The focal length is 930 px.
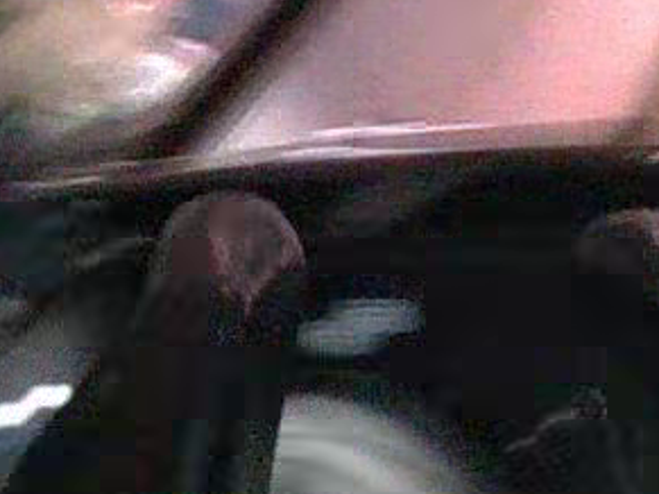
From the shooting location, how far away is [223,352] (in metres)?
0.074

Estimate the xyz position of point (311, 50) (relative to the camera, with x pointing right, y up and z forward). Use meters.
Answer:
(-0.017, 0.188, 0.875)

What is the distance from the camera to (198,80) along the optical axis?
0.862 meters

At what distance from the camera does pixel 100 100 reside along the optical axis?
1003 millimetres

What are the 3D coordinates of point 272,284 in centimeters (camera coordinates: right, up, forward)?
(-0.5, -0.3, 8.8)

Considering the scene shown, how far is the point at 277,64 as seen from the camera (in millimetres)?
855

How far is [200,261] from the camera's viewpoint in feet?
0.283

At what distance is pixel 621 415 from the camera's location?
0.087 m

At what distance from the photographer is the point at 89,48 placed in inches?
40.82

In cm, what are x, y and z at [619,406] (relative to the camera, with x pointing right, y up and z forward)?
(2.8, -1.5, 8.8)

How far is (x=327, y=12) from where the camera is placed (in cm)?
89.6

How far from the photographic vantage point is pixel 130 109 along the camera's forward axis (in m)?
0.982

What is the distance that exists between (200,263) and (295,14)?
0.842 meters
